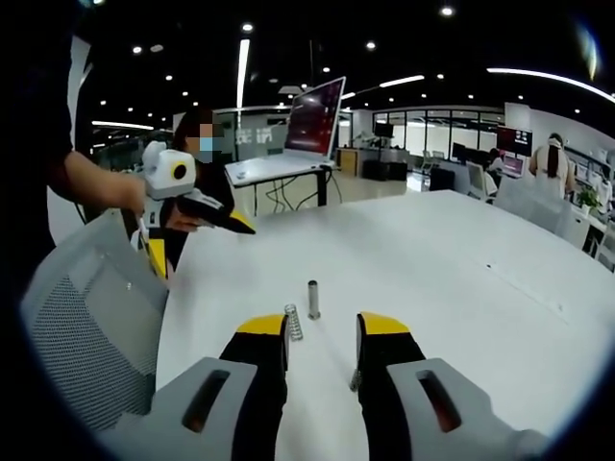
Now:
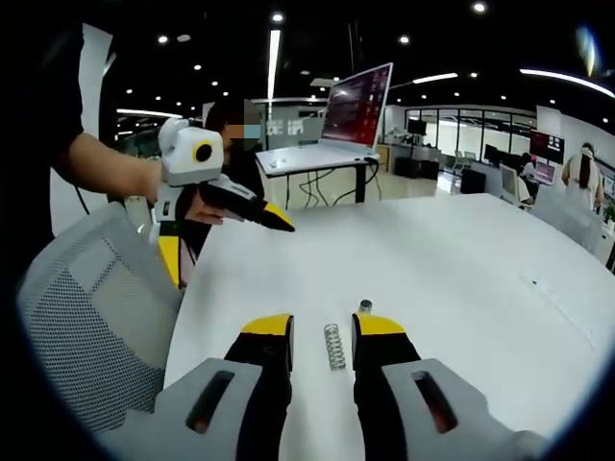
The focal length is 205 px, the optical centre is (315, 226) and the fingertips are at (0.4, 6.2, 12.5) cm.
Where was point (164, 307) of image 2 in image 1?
[151, 310]
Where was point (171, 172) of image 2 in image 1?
[155, 188]
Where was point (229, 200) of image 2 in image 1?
[201, 210]
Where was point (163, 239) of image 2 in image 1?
[155, 244]
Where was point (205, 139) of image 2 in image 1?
[180, 160]
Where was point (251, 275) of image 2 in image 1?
[226, 275]
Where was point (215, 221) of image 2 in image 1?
[191, 229]
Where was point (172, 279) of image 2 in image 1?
[161, 280]
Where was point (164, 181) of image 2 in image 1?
[148, 195]
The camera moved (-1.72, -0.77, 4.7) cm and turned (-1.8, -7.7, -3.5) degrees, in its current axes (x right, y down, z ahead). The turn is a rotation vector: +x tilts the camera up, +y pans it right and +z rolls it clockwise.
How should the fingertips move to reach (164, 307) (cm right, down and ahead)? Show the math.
Same point in image 1: (151, 310)
Lens distortion: too large to triangulate
Depth by eye ≈ 20.7 cm
Right of the camera ≈ -20.8 cm
Down from the camera ≈ 11.3 cm
Offset = (right, down, depth) - fingertips = (-20.8, 11.3, 20.7) - (0.4, 6.2, 12.5) = (-21.2, 5.1, 8.2) cm
Would closing now pinch that exact spot? no
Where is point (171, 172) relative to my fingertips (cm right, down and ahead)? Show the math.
Same point in image 1: (155, 188)
Lens distortion: too large to triangulate
Depth by eye ≈ 18.1 cm
Right of the camera ≈ -16.1 cm
Down from the camera ≈ -6.0 cm
Offset = (right, down, depth) - fingertips = (-16.1, -6.0, 18.1) - (0.4, 6.2, 12.5) = (-16.5, -12.2, 5.6) cm
Would closing now pinch that exact spot? no
